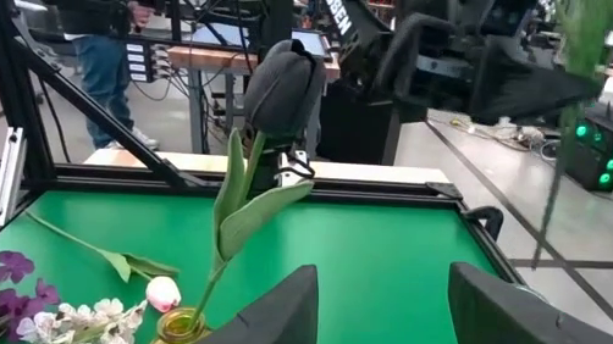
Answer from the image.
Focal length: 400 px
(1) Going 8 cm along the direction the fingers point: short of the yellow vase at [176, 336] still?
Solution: yes
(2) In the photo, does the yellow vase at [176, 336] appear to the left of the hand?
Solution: yes
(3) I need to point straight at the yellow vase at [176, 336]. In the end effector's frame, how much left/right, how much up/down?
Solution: 13.5 cm left; 13.4 cm down
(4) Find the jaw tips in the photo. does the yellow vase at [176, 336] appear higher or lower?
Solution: lower
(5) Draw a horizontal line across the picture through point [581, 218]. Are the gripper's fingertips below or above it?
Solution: below
